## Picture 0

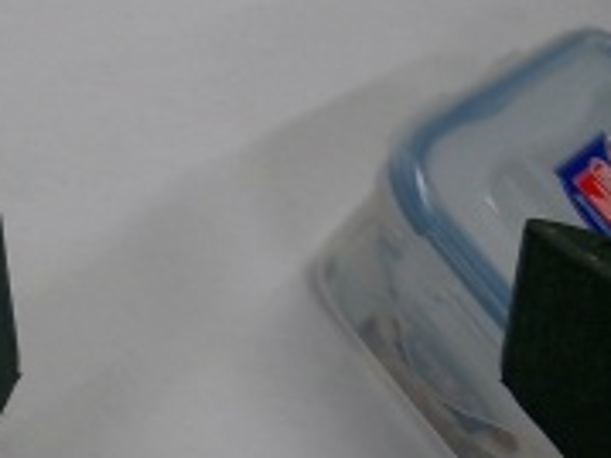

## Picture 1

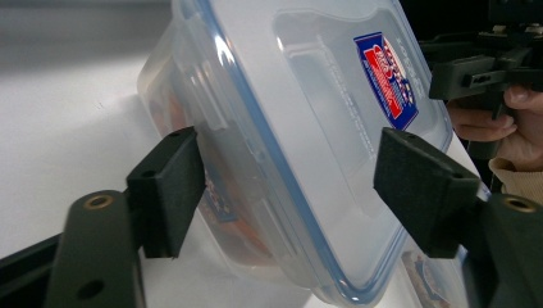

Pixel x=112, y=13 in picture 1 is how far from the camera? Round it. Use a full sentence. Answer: In camera coordinates, pixel x=112, y=13 in picture 1 has a depth of 6 in.
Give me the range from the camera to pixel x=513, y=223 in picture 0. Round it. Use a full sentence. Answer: The camera sees pixel x=513, y=223 in picture 0 at a depth of 7 in.
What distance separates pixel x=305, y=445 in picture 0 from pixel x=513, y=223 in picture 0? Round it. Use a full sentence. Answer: Pixel x=305, y=445 in picture 0 and pixel x=513, y=223 in picture 0 sit about 3 in from each other.
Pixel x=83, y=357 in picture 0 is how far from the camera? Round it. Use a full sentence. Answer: The distance from the camera to pixel x=83, y=357 in picture 0 is 6 in.
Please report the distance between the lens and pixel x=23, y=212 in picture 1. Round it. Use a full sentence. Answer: Seen from the camera, pixel x=23, y=212 in picture 1 lies at a depth of 4 in.
